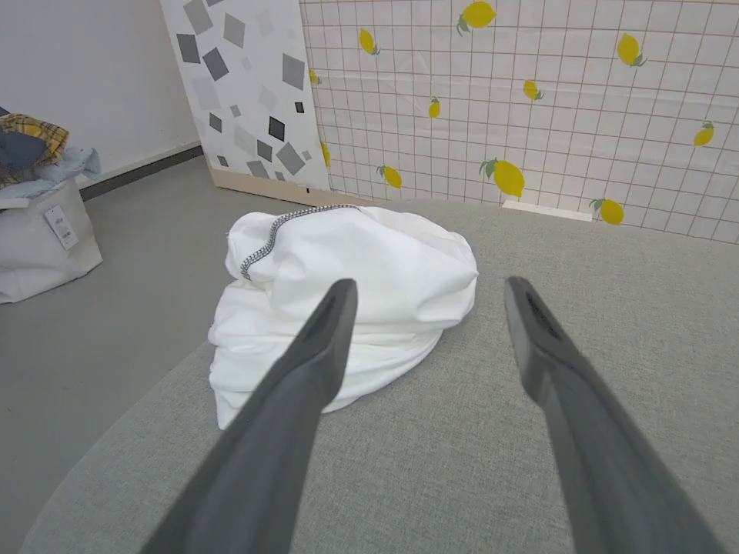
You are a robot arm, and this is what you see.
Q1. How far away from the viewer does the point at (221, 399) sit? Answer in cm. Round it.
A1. Estimated at 27cm.

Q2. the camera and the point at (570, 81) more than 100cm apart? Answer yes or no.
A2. no

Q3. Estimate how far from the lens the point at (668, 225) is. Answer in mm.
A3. It's about 801mm away.

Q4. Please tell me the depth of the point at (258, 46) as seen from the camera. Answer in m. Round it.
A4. It's roughly 1.10m from the lens.

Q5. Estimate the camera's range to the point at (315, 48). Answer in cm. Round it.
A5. That's 102cm.

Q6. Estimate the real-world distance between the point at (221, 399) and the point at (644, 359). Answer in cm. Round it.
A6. Around 30cm.

